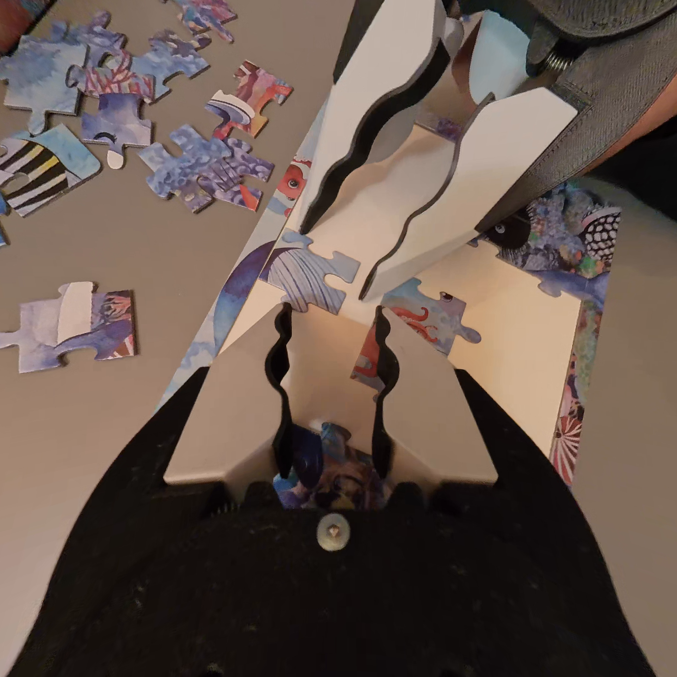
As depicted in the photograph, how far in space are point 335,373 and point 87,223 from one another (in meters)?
0.150

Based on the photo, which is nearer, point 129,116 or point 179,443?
point 179,443

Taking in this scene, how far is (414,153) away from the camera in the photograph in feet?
0.610

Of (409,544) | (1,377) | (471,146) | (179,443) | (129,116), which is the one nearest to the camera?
(409,544)

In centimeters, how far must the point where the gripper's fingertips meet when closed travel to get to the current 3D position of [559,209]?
17.3

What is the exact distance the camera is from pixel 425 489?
0.215ft

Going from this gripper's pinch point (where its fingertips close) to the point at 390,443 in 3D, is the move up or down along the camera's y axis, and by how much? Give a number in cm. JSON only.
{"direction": "down", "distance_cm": 4.0}

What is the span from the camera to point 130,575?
4.8cm

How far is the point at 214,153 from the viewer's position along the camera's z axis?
16.3cm

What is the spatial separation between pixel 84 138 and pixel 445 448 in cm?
22.9

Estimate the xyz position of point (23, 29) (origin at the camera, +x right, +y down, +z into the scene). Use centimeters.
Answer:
(-17.7, -17.4, 16.0)

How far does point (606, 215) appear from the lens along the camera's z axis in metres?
0.199

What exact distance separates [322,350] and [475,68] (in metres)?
0.137

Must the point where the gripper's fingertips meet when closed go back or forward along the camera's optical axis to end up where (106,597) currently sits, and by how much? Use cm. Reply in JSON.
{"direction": "back", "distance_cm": 10.7}

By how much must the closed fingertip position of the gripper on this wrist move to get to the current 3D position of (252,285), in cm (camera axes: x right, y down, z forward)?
(-4.6, -1.4, 0.1)

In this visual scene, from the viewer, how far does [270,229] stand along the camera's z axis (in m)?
0.161

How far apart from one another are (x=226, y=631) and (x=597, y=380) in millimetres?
220

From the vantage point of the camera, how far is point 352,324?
15.8cm

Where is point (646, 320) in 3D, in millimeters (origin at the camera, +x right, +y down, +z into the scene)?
(203, -12, 188)

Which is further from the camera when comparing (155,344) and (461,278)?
(461,278)

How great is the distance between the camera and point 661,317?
19.0 centimetres

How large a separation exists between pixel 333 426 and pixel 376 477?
0.033 m

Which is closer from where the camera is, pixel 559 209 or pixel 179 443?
pixel 179 443

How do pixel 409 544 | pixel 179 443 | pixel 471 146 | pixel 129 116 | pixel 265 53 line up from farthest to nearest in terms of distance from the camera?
pixel 265 53 → pixel 129 116 → pixel 471 146 → pixel 179 443 → pixel 409 544

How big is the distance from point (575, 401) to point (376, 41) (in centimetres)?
20.4

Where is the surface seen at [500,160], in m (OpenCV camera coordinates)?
(0.056, -0.061, 0.097)

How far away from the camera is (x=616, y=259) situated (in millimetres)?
194
